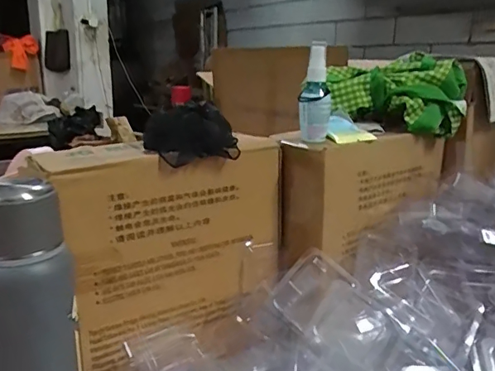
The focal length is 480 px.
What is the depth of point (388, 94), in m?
0.67
